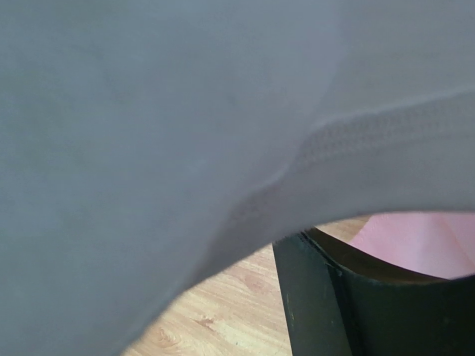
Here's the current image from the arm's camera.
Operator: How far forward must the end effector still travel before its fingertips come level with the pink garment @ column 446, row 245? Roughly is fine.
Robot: 2 cm
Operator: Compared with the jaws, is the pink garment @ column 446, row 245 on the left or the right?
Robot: right
